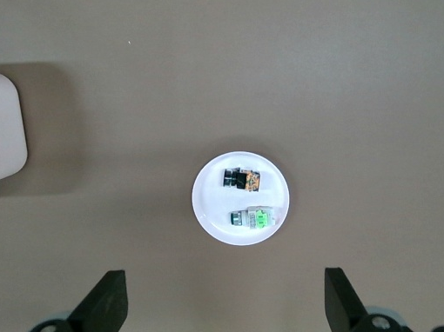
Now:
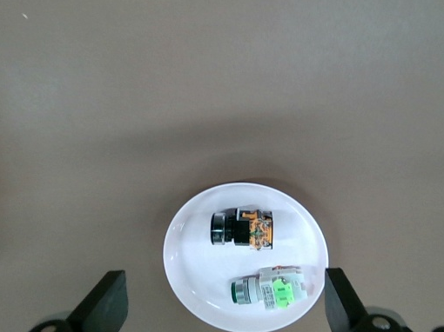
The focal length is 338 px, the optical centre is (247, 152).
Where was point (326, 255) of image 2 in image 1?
[288, 202]
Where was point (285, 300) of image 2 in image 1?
[262, 223]
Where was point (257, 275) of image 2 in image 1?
[246, 210]
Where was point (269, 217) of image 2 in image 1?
[258, 173]
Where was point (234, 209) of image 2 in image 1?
[238, 168]
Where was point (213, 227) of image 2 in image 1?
[225, 176]
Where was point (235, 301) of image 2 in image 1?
[232, 223]
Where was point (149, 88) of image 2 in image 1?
[196, 92]
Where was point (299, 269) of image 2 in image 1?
[271, 208]
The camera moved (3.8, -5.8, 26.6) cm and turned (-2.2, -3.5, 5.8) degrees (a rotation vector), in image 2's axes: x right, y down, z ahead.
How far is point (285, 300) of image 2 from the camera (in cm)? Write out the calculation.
Match in image 1: (262, 223)
Lens distortion: small
With the camera's turn undone = (262, 223) rotated by (2.2, 3.5, -5.8) degrees = (289, 207)
Disparity in y = 207 - 300 = -93 px
Pixels from centre = 207 - 152 = 55 px
Depth = (focal length × move down - pixels from centre × move ahead) / disparity = (338 × (-5.8) - 55 × 26.6) / (-93) = (-1960.4 - 1463) / (-93) = -3423.4 / (-93) = 36.8 cm
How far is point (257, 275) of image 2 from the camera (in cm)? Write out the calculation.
Match in image 1: (246, 210)
Lens distortion: small
With the camera's turn undone = (246, 210) rotated by (2.2, 3.5, -5.8) degrees = (272, 196)
Disparity in y = 196 - 275 = -79 px
Pixels from centre = 196 - 152 = 44 px
Depth = (focal length × move down - pixels from centre × move ahead) / disparity = (338 × (-5.8) - 44 × 26.6) / (-79) = (-1960.4 - 1170.4) / (-79) = -3130.8 / (-79) = 39.6 cm
